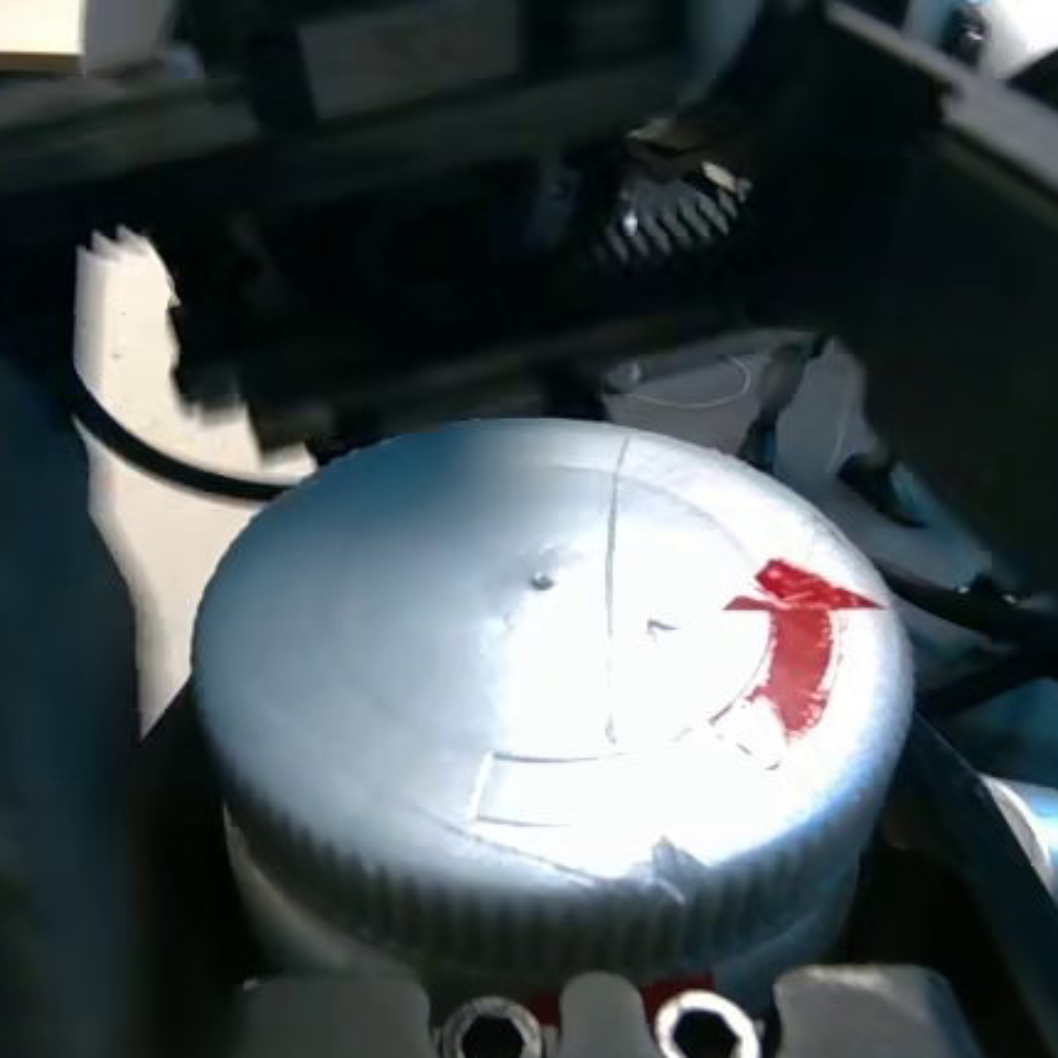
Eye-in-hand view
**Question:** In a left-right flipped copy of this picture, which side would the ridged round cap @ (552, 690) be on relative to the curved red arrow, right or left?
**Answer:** right

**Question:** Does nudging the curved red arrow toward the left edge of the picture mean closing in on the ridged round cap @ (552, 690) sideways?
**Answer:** yes

